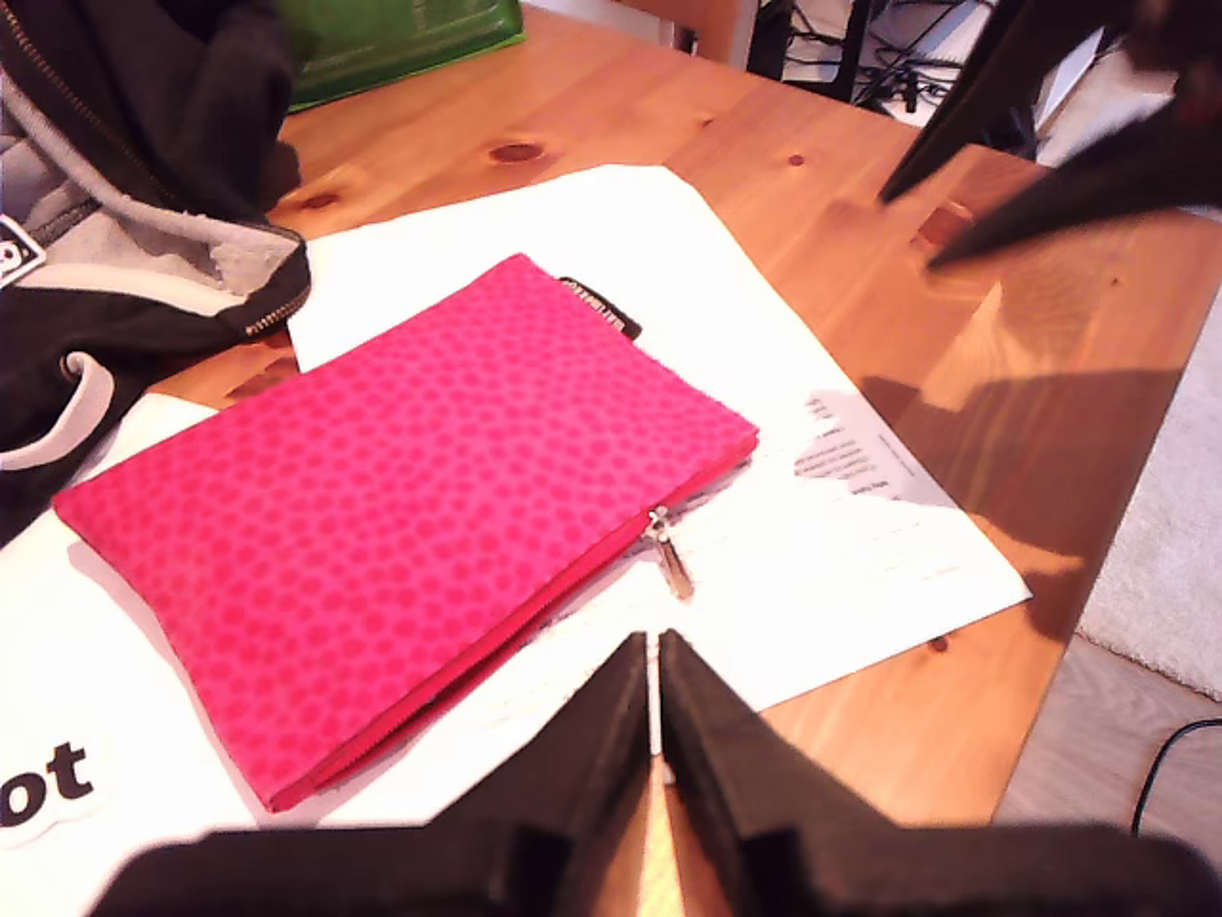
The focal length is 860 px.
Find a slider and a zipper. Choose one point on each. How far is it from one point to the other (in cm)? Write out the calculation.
Slider: pixel (661, 518), depth ≈ 29.6 cm
Zipper: pixel (518, 623), depth ≈ 26.9 cm
Difference in the image plane ≈ 5.5 cm
Depth difference = 29.6 - 26.9 = 2.7 cm
Distance = √(difference in the image plane² + depth difference²) = √(5.5² + 2.7²) = 6.1 cm
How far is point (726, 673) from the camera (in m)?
0.28
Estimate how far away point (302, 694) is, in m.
0.24
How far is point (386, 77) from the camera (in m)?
0.53
